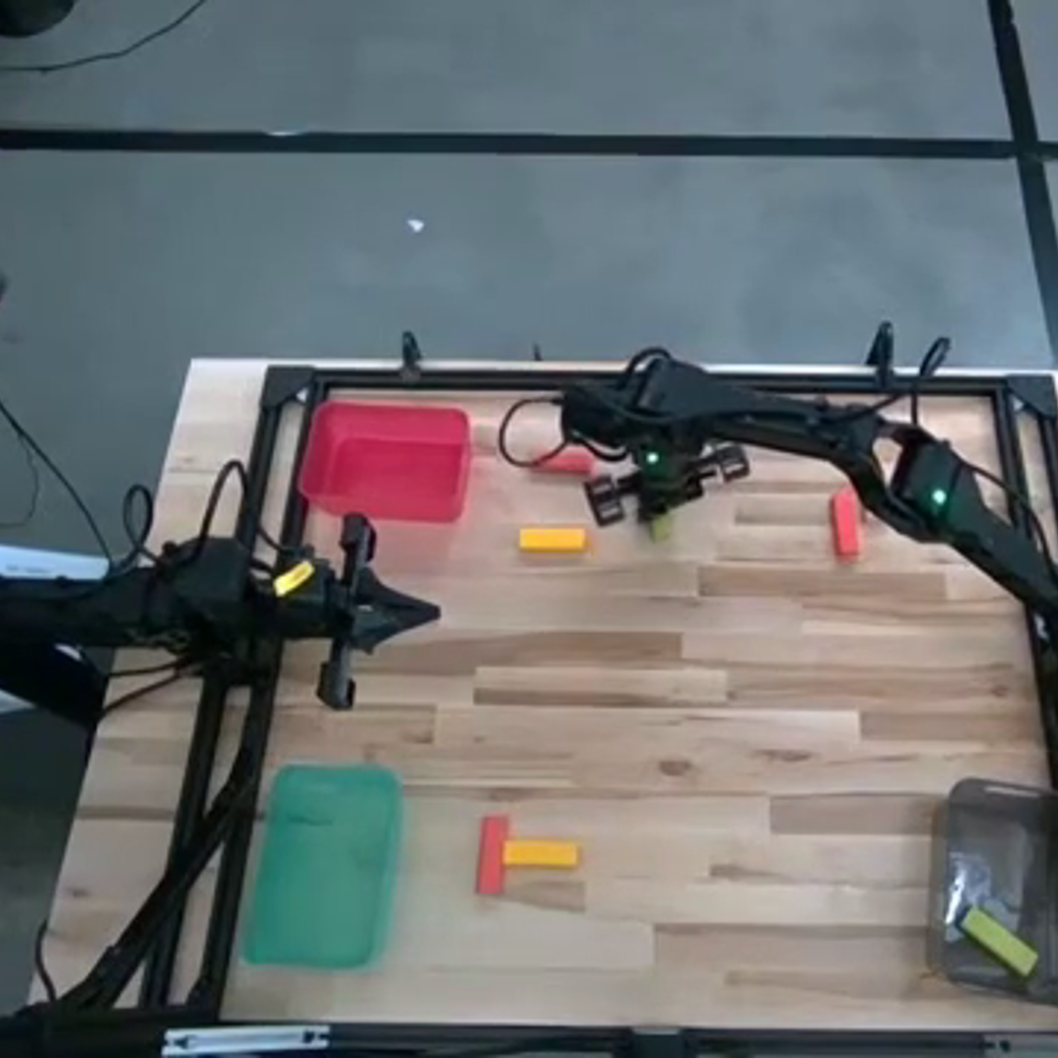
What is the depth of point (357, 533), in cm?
88.0
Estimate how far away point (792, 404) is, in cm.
83.1
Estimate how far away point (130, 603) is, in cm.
85.7
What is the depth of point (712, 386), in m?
0.859
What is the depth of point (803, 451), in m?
0.829
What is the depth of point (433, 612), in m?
0.878
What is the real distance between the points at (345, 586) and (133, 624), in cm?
18.9
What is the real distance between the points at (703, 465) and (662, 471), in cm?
9.2
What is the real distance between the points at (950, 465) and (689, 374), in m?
0.248
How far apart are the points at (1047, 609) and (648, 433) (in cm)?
42.2
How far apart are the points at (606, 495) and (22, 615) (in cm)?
57.2
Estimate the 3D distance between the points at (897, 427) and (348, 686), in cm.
55.7
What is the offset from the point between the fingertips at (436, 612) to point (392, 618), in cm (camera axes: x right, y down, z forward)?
-3.8, 0.4, -1.5
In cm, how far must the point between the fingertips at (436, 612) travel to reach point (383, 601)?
5.0
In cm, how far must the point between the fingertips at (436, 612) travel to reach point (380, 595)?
5.4
